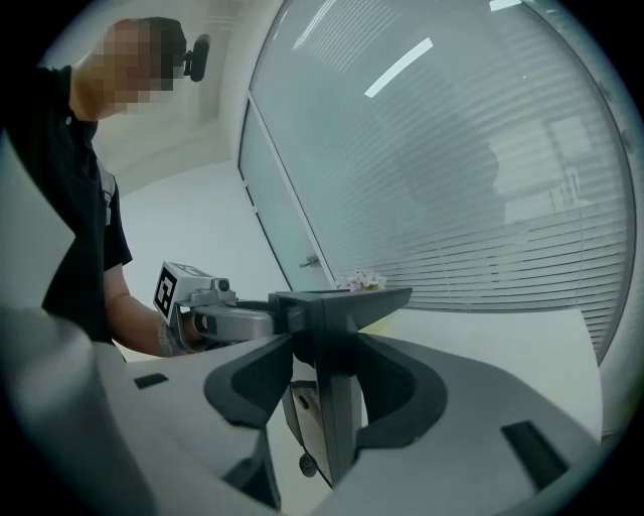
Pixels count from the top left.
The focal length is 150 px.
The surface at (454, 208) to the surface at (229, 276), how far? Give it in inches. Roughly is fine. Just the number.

67

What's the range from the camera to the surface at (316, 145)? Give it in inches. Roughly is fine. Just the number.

22

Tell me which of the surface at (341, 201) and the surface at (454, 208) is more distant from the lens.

surface at (341, 201)

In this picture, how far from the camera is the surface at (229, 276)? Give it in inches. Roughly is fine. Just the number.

55

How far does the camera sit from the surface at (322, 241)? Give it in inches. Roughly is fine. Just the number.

31

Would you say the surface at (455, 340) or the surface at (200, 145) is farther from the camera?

surface at (200, 145)

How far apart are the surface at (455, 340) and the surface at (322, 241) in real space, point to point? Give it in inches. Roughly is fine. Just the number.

26

